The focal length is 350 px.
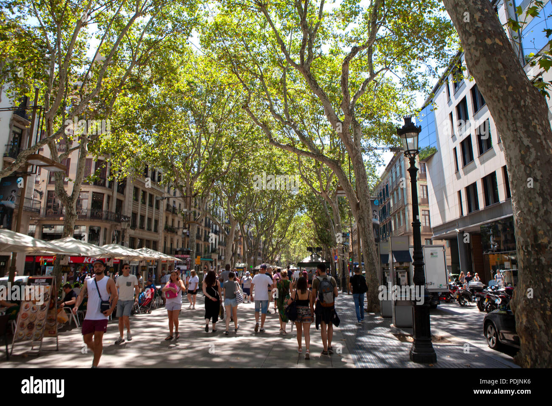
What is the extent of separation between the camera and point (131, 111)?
55.4 ft

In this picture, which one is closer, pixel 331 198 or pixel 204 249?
pixel 331 198

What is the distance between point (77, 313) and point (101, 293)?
6568mm

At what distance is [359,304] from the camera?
1126cm

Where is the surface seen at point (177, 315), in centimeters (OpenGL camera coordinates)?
(-233, -266, -829)

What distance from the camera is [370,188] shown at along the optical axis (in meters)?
48.0

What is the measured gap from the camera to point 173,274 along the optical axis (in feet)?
29.2

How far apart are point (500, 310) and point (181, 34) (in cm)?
1455

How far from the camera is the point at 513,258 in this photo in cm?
1886

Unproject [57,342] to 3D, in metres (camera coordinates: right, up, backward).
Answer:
(-4.76, -3.04, -7.63)

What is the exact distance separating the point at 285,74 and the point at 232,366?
41.0 ft

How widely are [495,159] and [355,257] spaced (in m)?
29.8

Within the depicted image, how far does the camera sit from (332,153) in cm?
2262

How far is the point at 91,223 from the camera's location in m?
31.2

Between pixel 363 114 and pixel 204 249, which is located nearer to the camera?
pixel 363 114

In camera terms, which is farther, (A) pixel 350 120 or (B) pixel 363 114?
(B) pixel 363 114

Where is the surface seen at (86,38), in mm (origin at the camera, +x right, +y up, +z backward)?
(-8012, 6951, -14812)

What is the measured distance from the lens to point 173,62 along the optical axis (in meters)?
15.5

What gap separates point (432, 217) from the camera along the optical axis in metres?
31.4

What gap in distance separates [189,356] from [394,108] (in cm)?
1712

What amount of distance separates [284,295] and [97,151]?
11875 millimetres
